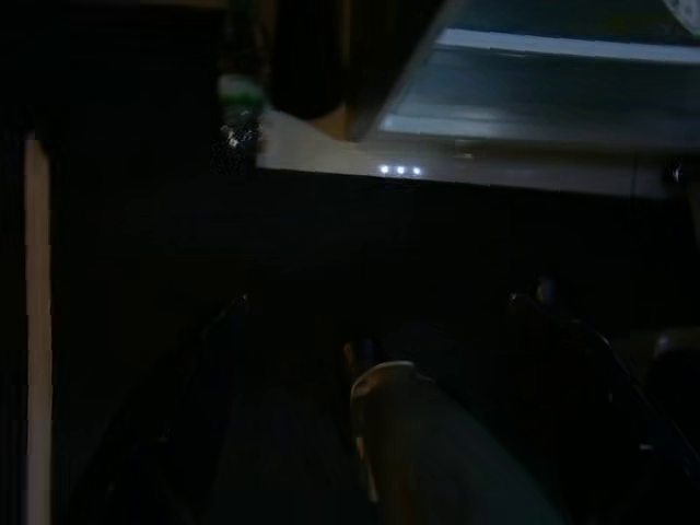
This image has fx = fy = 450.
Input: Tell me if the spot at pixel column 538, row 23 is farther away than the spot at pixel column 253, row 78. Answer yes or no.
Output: No
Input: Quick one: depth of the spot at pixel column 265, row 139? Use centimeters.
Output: Somewhere near 64.3 centimeters.
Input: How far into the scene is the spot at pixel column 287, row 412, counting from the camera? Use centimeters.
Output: Approximately 68.5 centimeters.
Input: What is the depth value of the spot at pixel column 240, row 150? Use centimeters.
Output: 64.4 centimeters from the camera.
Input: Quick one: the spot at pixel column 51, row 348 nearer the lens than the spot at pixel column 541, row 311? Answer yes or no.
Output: No
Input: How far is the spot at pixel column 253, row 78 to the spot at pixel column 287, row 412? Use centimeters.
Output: About 49.2 centimeters apart.
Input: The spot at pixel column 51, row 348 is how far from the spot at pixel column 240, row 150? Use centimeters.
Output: It comes to 40.7 centimeters.
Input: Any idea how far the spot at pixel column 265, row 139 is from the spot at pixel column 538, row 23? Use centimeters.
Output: Roughly 40.0 centimeters in a straight line.
